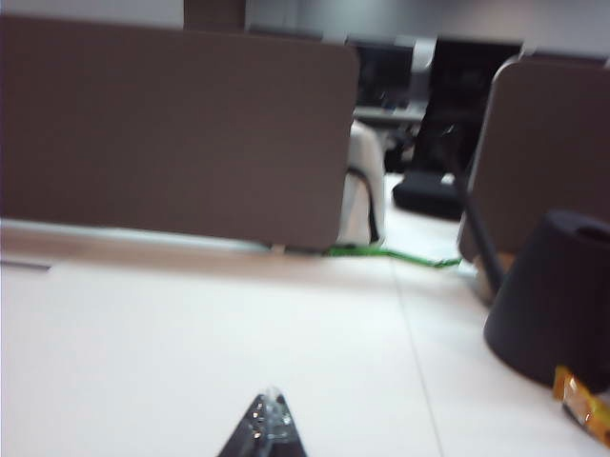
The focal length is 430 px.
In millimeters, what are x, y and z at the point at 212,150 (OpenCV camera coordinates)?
(-155, -120, 684)

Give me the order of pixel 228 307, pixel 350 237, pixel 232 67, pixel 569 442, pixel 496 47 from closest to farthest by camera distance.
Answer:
pixel 569 442 < pixel 228 307 < pixel 232 67 < pixel 350 237 < pixel 496 47

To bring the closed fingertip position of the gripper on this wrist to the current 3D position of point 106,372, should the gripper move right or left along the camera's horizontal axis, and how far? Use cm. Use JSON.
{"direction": "left", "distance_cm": 19.9}

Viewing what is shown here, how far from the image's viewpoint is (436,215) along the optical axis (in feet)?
3.46

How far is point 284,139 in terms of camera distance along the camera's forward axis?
670 millimetres

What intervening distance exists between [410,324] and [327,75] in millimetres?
371

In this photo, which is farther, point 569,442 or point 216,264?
point 216,264

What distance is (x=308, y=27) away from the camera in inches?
182.86

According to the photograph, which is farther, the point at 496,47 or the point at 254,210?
the point at 496,47

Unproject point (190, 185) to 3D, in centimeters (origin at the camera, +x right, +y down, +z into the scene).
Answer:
(-19.6, -6.9, 70.7)

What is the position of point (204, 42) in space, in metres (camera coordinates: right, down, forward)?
(-0.152, -0.266, 0.625)

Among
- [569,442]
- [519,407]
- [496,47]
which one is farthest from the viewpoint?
[496,47]

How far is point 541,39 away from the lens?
14.407ft

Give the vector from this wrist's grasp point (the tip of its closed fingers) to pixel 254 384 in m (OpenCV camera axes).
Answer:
(-0.048, 0.125, 0.352)

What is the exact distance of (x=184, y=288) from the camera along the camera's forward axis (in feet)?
2.03

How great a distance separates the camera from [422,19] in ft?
14.78

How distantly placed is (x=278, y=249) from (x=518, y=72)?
46.1 centimetres

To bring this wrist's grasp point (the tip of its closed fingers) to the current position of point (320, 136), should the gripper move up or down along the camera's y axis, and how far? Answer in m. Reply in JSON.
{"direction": "up", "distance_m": 0.177}

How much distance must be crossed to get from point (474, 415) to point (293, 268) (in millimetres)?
358

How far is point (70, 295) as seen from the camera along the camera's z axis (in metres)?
0.58

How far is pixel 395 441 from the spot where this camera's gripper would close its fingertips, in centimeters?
34.7

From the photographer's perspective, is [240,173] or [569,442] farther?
[240,173]

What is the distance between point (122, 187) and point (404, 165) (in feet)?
10.22

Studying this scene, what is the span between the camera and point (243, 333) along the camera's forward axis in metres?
0.53

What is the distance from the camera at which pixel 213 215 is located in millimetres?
725

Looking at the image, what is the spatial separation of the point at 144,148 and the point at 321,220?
0.30 m

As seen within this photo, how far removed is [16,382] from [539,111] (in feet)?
2.41
